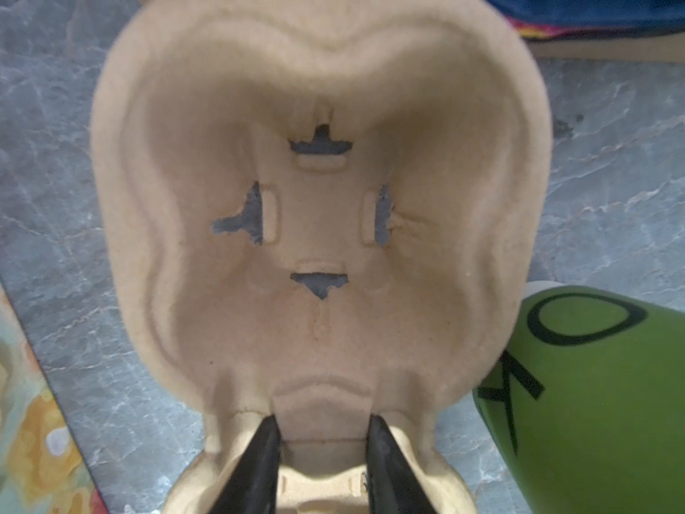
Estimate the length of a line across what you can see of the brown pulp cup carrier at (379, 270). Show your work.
Actual size ≈ 10.2 cm
Edge pixels: (112, 270), (527, 270)
Size in the image = 527 - 112 = 415 px
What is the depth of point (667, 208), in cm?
11.9
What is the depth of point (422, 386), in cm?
8.8
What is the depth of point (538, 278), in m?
0.125
